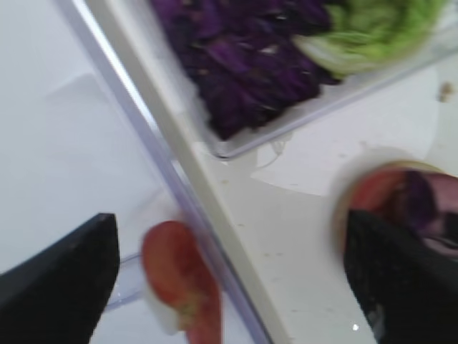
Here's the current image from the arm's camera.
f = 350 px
Q1. Moving forward 3 cm along where it's aimed, does the hand stay short of the tomato slice at pixel x=180, y=279? Write 1 for yes and 0 for no.
A1. 1

Q2. how much do we translate the arm in the plane normal to the approach direction to target the cabbage at pixel x=374, y=32
Give it in centimeters. Count right and down as positive.
A2. (8.5, -6.2)

Q3. How far is the tomato slice at pixel x=180, y=279 laterally from where the fingertips are? Give it in centimeters. Count right as positive.
A3. -3.1

Q4. In the camera on the hand, the tomato slice at pixel x=180, y=279 is how much up or down from the gripper center line? Give it in centimeters. Count down as positive.
A4. 8.1

